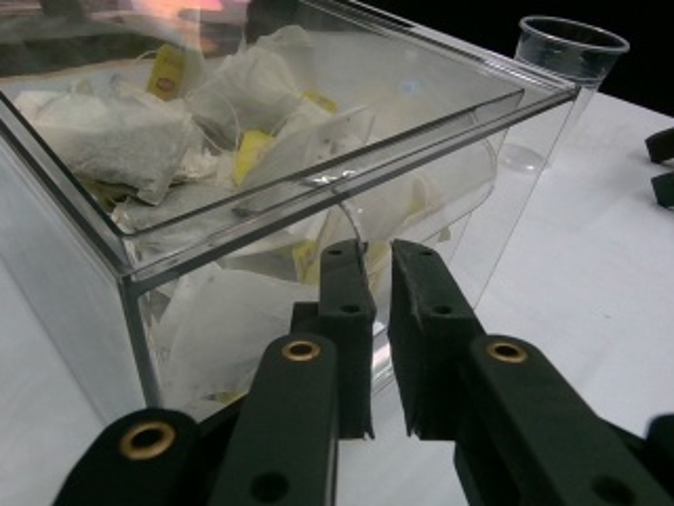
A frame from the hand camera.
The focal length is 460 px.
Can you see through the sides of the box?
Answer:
Yes, they're transparent.
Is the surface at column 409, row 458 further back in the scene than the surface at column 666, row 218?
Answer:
no
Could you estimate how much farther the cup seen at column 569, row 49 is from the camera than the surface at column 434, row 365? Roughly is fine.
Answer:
0.21 metres
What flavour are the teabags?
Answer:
The photo doesn't show what flavour they are, so I can't tell.
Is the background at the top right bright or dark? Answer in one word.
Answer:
Dark
